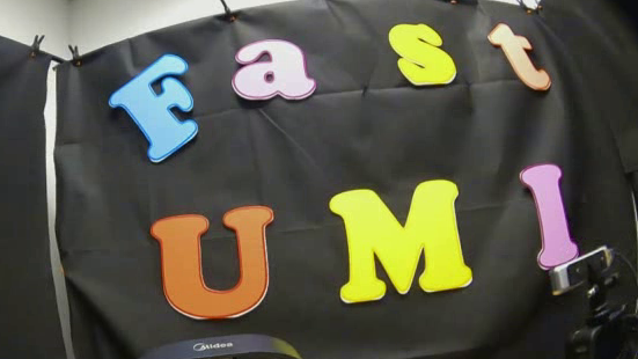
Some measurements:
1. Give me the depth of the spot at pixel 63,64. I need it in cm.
100 cm
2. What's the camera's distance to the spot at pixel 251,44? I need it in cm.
103 cm
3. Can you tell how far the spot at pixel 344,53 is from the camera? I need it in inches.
40 in
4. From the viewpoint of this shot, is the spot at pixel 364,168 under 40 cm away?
no
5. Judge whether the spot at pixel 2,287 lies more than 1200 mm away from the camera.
no
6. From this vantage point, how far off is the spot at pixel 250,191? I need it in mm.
896 mm
